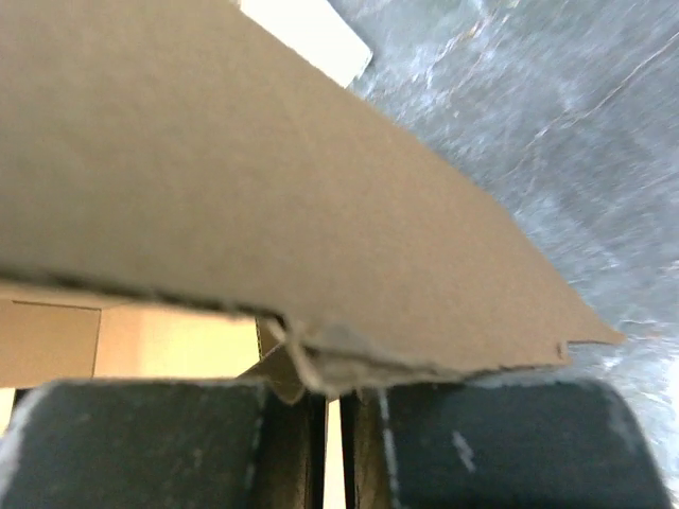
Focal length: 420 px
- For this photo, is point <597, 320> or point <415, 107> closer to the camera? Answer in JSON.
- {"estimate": "point <597, 320>"}
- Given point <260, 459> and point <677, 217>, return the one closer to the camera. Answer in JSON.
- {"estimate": "point <260, 459>"}
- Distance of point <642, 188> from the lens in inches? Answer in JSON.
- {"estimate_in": 5.7}
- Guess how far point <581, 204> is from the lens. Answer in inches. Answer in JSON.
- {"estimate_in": 6.1}
